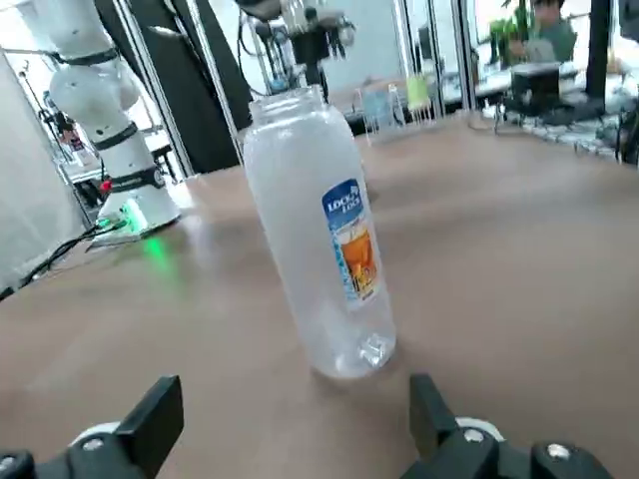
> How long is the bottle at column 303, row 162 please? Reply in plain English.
I'd guess 0.237 m.
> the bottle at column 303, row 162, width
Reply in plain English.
Around 0.084 m, I'd say.
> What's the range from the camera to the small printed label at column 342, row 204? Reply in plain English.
Depth: 0.283 m.
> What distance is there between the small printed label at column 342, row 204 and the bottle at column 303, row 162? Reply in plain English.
They're about 0.043 m apart.
